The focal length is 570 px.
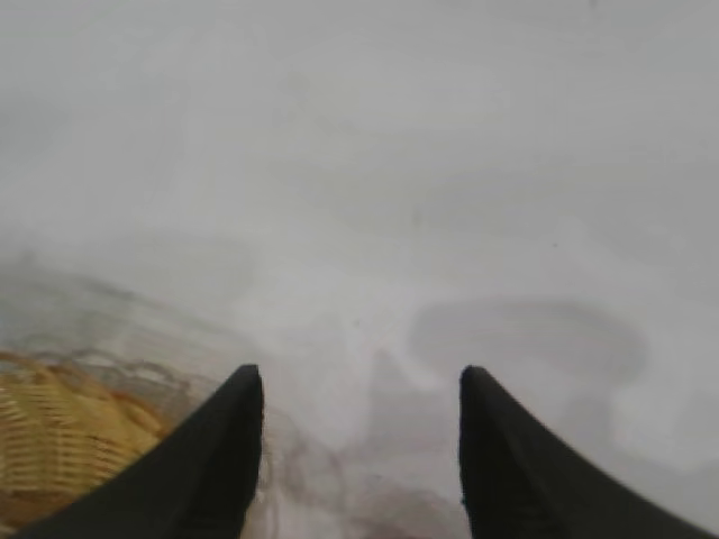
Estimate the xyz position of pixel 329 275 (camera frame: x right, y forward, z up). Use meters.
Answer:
(-0.014, 0.246, -0.008)

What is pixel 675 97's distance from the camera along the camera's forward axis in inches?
8.92

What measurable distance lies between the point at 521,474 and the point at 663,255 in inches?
6.27

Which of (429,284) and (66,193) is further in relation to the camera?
(66,193)

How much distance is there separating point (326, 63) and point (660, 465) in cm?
21.6

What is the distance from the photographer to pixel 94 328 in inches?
10.67

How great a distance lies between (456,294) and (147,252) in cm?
14.7

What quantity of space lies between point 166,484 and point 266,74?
0.239 meters

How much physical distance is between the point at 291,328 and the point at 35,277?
0.458ft

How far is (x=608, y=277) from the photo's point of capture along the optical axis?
0.709 feet

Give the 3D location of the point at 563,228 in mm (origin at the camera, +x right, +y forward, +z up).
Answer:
(78, 225, 11)

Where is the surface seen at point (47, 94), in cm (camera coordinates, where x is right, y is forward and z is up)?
(-17.2, 31.8, 8.9)

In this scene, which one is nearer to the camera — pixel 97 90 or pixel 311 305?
pixel 311 305

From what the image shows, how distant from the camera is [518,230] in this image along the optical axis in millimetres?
230

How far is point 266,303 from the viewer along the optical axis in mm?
251

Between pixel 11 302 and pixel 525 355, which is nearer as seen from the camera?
pixel 525 355

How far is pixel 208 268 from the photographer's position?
0.263m

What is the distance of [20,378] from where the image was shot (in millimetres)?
234

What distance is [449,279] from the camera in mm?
232

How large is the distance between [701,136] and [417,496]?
17.3 cm

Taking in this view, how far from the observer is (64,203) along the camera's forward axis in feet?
0.966
